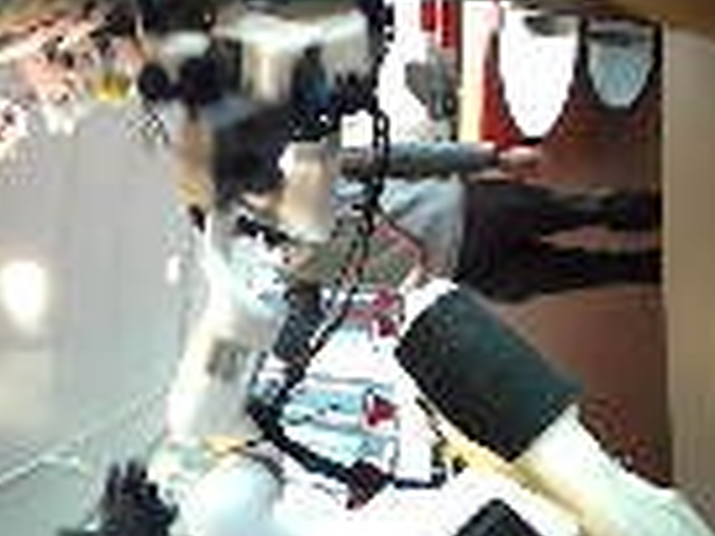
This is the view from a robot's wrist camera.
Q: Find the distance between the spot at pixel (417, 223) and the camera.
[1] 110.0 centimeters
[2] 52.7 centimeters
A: [1]
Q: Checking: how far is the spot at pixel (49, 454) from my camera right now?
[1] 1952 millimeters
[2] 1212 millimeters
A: [1]
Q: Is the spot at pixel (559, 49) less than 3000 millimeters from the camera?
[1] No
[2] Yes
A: [2]
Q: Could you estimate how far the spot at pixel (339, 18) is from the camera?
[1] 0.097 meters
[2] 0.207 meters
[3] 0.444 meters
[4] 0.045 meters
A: [2]
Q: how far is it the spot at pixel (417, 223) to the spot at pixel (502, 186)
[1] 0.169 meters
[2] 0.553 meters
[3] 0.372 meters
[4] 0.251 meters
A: [4]
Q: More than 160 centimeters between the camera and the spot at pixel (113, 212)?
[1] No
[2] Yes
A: [2]
